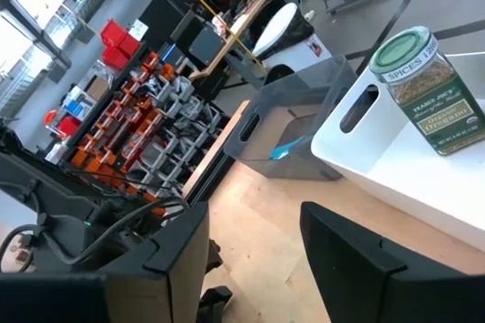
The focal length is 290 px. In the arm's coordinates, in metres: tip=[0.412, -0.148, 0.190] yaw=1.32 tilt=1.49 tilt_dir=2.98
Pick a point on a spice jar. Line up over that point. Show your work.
Spice jar: pixel (427, 90)
Going straight down, the gripper lands: below the image
Gap right in the image ≈ 0.105 m
Gap up in the image ≈ 0.128 m
Image right, in the arm's axes = (cos(yaw), sin(yaw)) = (cos(1.32), sin(1.32)) = (0.248, 0.969)
Image up, in the arm's axes = (-sin(yaw), cos(yaw)) = (-0.969, 0.248)
Move = gap right × image right + gap up × image up = 0.105 × (0.248, 0.969) + 0.128 × (-0.969, 0.248) = (-0.098, 0.133) m
Goal = tip + move = (0.412, -0.148) + (-0.098, 0.133) = (0.314, -0.015) m
Length of the move = √((-0.098)² + 0.133²) = 0.165 m
Lined up already (within 0.02 m)? 0.165 ≥ 0.02, so no
